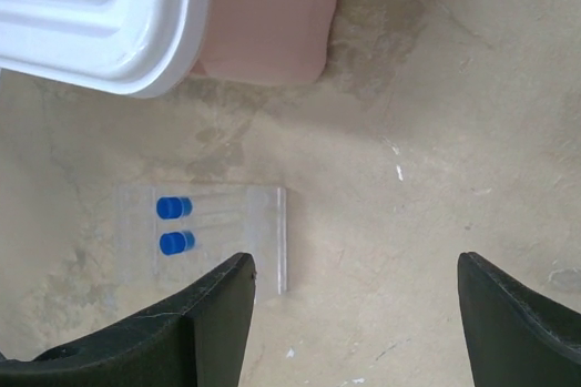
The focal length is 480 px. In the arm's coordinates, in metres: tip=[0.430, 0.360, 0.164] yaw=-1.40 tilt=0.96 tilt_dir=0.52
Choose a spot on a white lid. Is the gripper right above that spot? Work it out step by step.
White lid: pixel (79, 10)
Spot straight below the gripper: (465, 234)
Error right in the picture ≈ -0.115 m
Error up in the picture ≈ 0.093 m
Picture right, in the arm's axes = (cos(yaw), sin(yaw)) = (cos(-1.40), sin(-1.40)) = (0.170, -0.985)
Picture up, in the arm's axes = (-sin(yaw), cos(yaw)) = (0.985, 0.170)
Move = error right * picture right + error up * picture up = -0.115 * (0.170, -0.985) + 0.093 * (0.985, 0.170) = (0.072, 0.129) m
New position = tip + move = (0.430, 0.360) + (0.072, 0.129) = (0.502, 0.489) m
Distance to move = sqrt(0.072^2 + 0.129^2) = 0.148 m
Lined up (within 0.02 m)? 0.148 >= 0.02, so no
